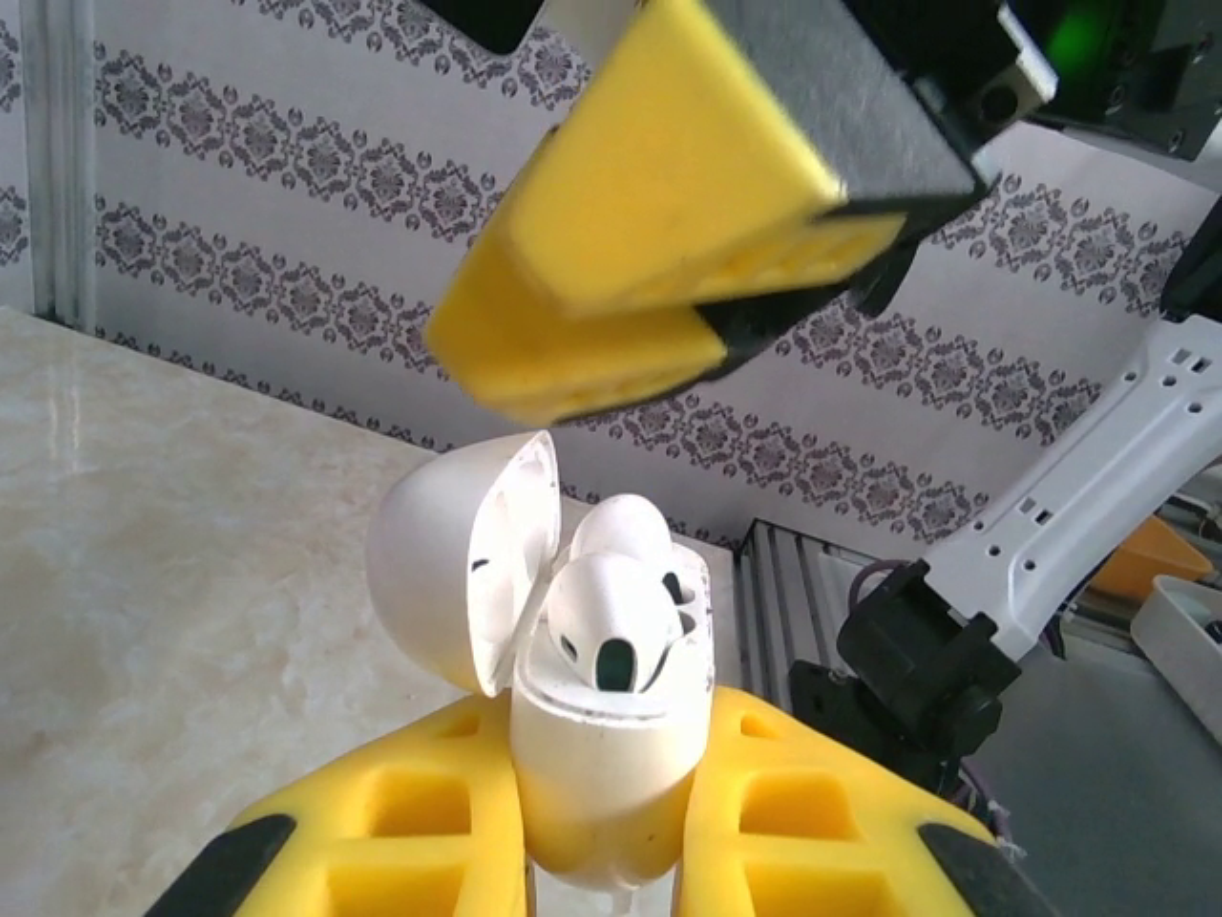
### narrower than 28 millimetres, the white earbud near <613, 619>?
yes

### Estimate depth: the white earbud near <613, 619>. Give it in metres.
0.071

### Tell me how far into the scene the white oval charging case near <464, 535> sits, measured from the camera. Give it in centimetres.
7.2

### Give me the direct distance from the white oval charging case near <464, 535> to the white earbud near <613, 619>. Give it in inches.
0.6

